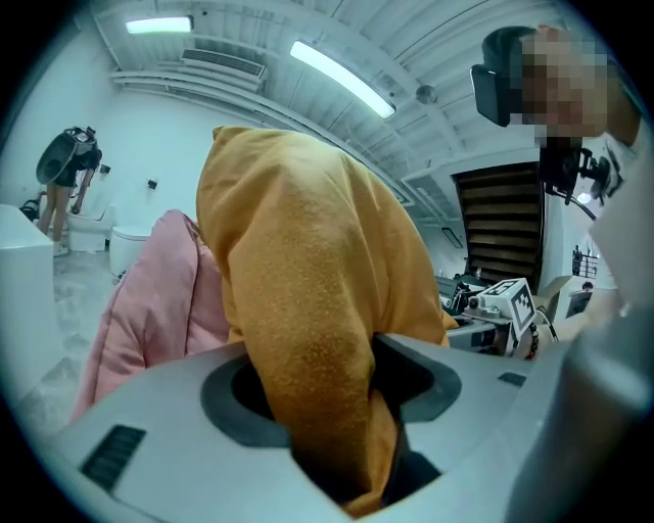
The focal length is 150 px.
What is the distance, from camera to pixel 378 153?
2.17 meters

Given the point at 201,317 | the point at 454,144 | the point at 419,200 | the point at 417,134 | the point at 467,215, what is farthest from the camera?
the point at 419,200

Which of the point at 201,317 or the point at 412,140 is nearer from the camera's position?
the point at 201,317

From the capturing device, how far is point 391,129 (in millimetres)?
1631

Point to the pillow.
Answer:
[307,267]

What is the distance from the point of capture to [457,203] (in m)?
2.18

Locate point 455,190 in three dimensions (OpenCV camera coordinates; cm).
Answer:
(199.3, -108.6, 192.7)

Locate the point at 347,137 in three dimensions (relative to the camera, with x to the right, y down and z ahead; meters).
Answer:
(0.291, -1.923, 2.058)

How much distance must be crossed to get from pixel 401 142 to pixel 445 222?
2.11m

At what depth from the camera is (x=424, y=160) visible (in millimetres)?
1925

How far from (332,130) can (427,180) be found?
1725 mm

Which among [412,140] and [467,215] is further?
[467,215]

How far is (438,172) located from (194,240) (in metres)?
2.67

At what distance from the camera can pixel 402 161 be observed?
214.9 centimetres

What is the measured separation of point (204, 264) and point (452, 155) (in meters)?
2.61

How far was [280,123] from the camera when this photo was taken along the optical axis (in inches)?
68.16

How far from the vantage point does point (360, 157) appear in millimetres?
2049

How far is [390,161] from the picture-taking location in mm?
2247
